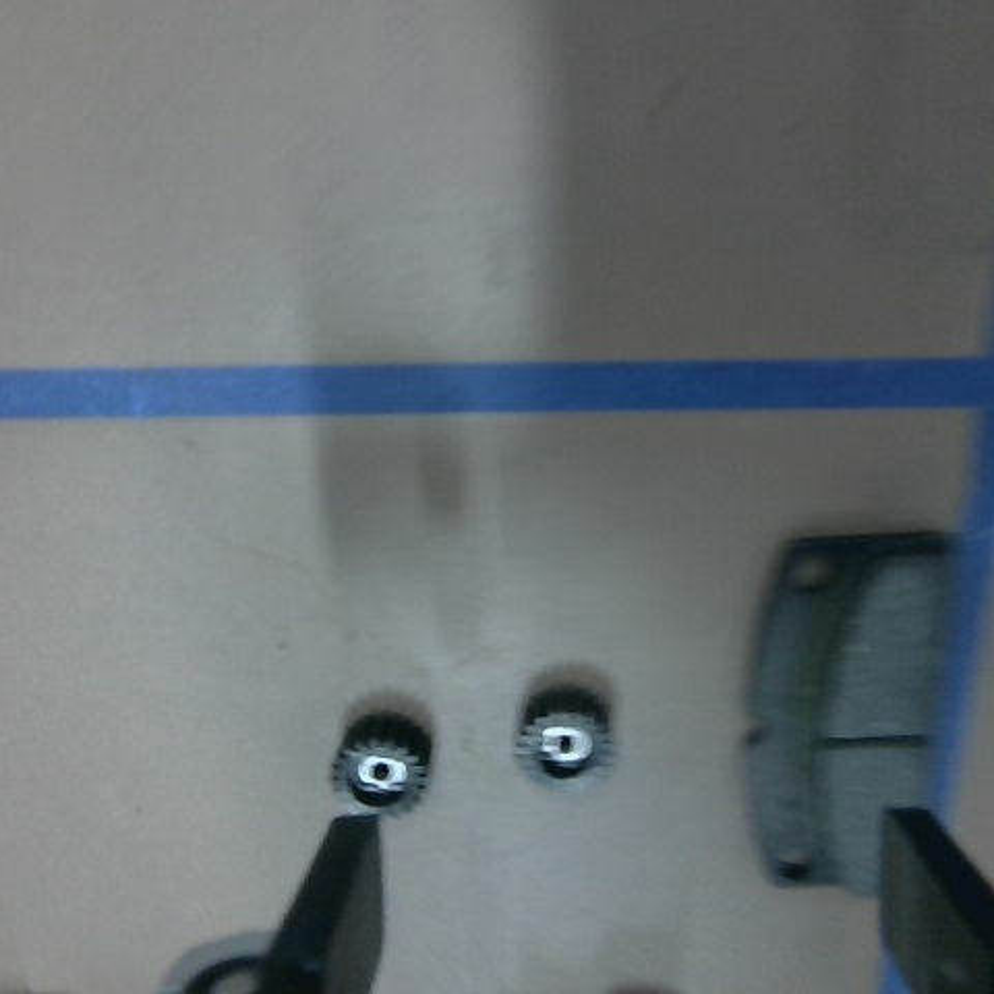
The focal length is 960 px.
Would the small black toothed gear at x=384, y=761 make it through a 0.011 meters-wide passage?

No

